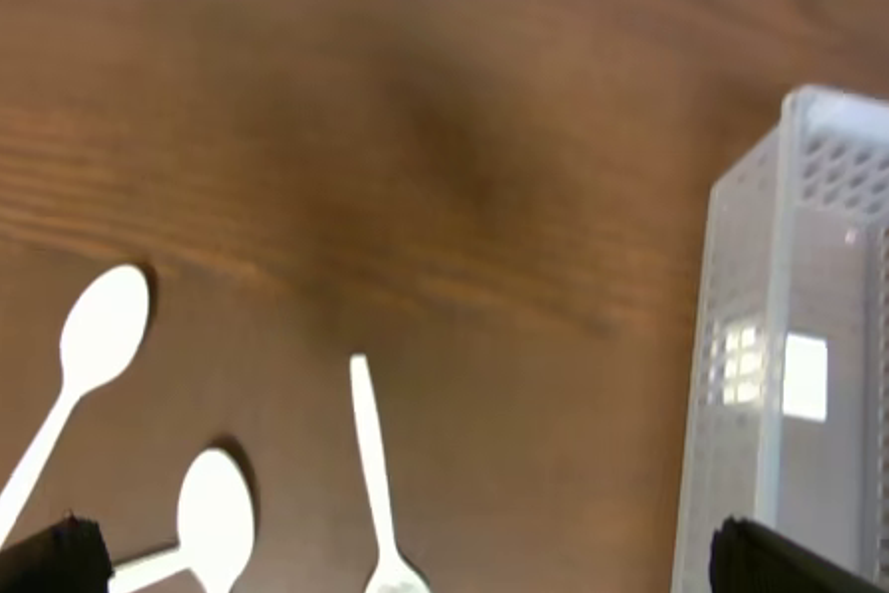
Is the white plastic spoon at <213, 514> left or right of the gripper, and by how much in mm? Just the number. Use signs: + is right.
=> -92
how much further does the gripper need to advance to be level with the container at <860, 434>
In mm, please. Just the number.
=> 223
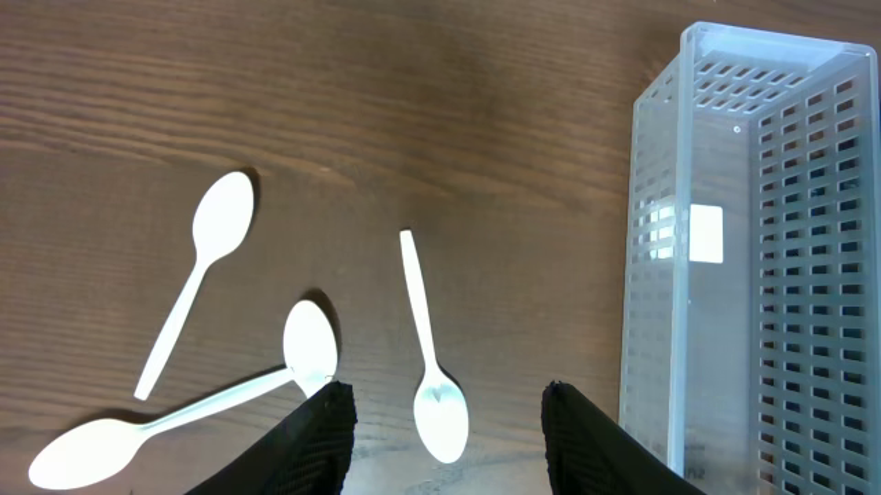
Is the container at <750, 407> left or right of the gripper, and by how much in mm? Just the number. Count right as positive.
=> 236
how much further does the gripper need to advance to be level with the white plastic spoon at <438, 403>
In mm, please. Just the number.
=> 167
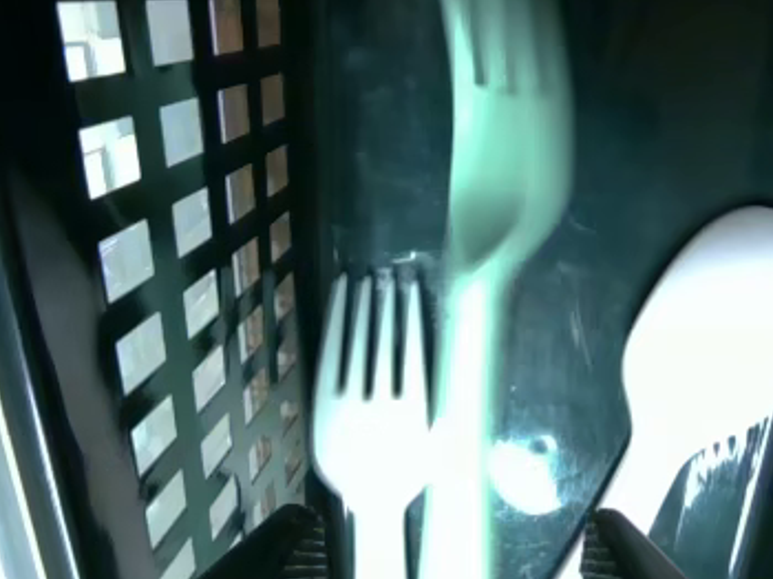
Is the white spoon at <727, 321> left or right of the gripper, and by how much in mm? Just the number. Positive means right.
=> 55
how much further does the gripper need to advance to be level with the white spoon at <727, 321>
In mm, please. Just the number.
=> 56
